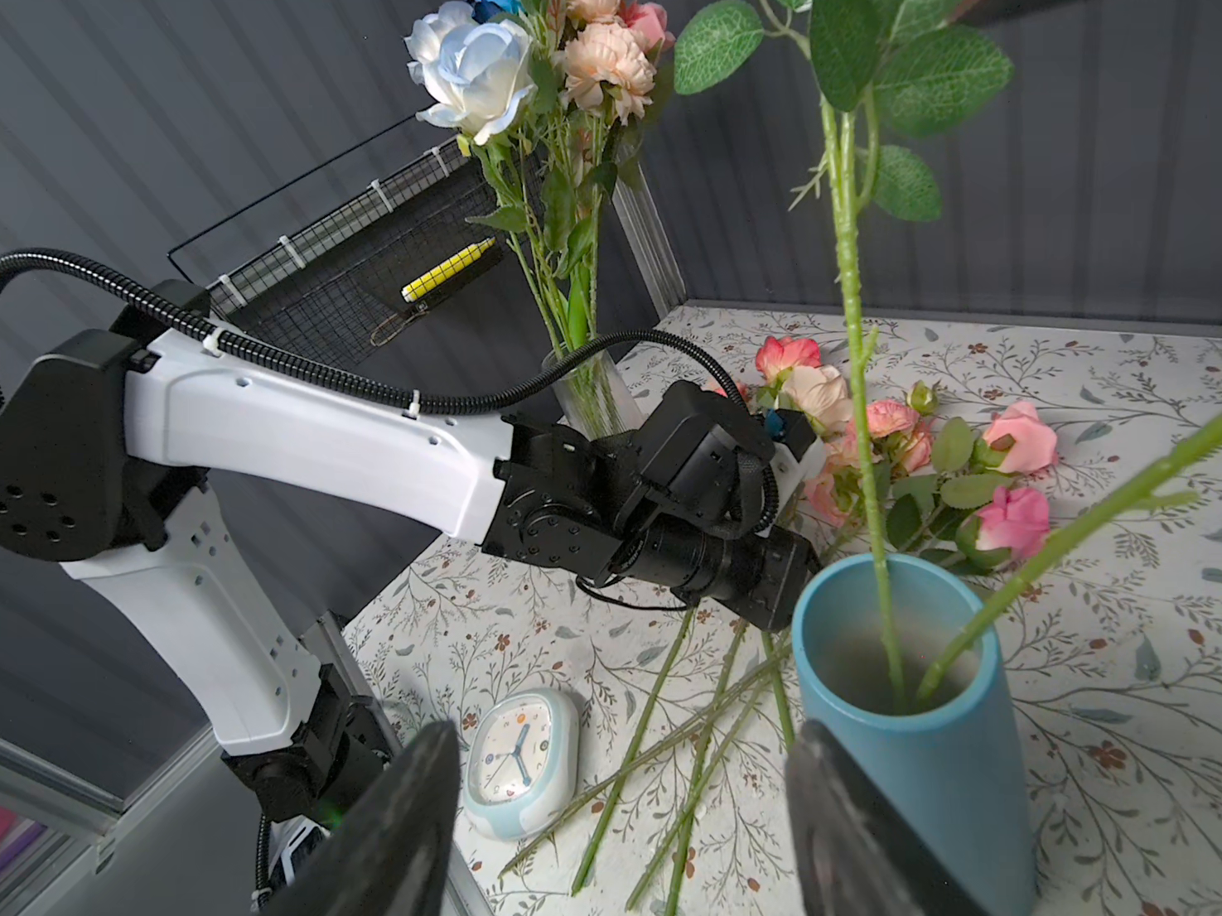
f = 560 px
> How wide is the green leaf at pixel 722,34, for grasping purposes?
About 2.7 cm.
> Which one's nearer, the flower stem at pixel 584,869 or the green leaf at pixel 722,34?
The green leaf.
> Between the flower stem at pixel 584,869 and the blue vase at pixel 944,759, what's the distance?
About 31.0 cm.
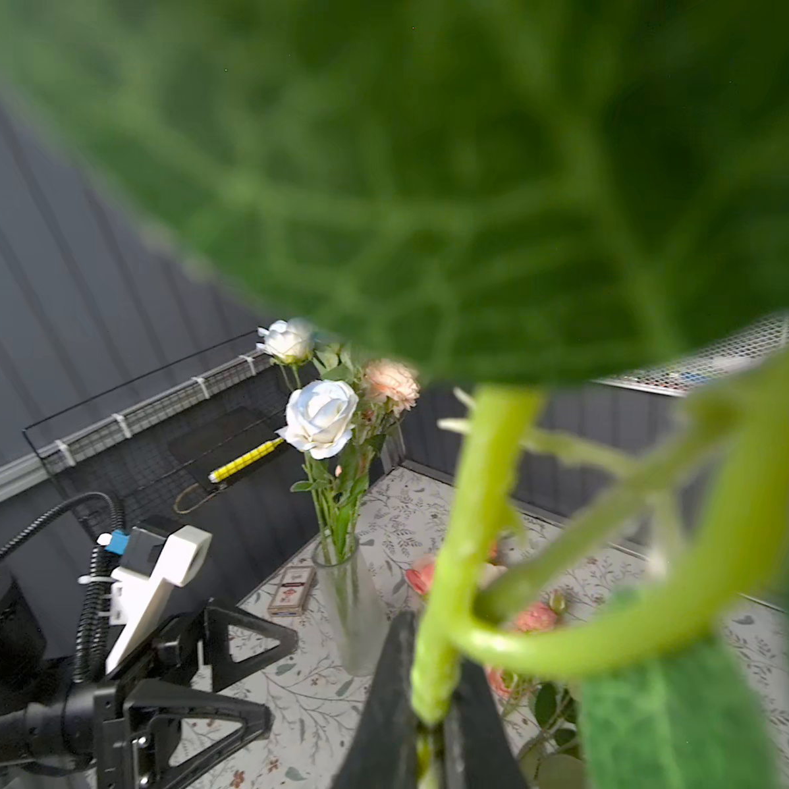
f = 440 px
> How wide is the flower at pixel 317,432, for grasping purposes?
About 6.7 cm.
